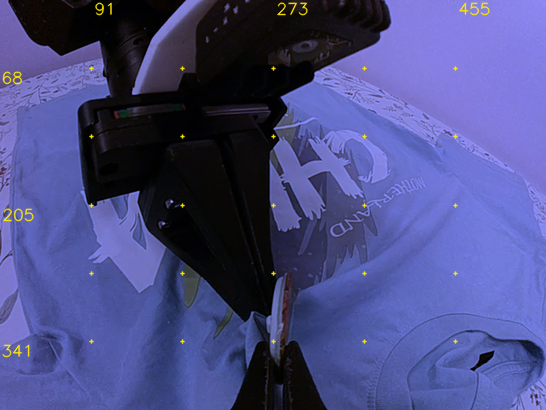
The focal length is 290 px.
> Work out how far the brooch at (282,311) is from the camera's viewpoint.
About 9.5 centimetres.
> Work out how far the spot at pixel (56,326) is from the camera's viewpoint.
The depth is 12.6 centimetres.
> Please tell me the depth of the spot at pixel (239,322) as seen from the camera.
14.8 centimetres.
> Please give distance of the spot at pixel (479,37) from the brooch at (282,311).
~54.8 centimetres
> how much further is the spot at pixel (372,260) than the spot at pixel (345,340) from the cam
The spot at pixel (372,260) sits 4.8 centimetres further back.
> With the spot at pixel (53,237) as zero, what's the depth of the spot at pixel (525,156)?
Estimated 20.2 centimetres.
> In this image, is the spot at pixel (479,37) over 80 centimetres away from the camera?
no
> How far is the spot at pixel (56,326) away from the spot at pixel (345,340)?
Around 17.1 centimetres, point to point.
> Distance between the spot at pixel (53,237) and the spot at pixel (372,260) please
~23.8 centimetres
